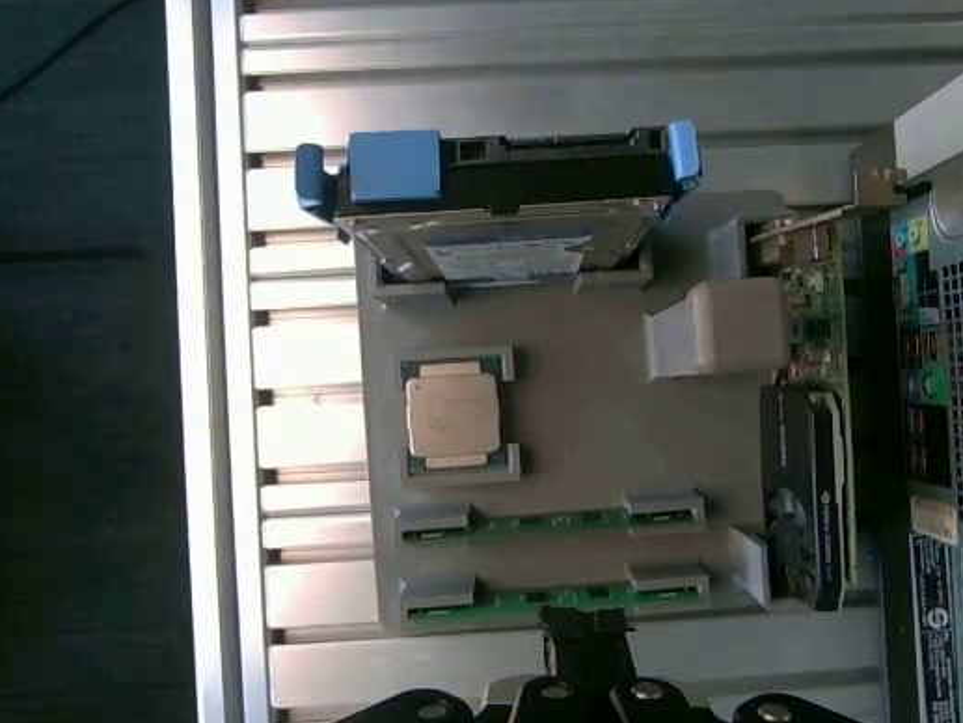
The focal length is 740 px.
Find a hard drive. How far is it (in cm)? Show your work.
Location: (800, 418)
Endpoints: (802, 390), (802, 599)
Span in the image = 599 - 390 = 209 px
Real span ~ 9.0 cm
Depth = focal length * real span / span in the image = 740 * 9.0 / 209 = 31.9 cm
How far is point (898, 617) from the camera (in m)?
0.36
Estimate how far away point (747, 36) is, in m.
0.38
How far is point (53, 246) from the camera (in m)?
1.21
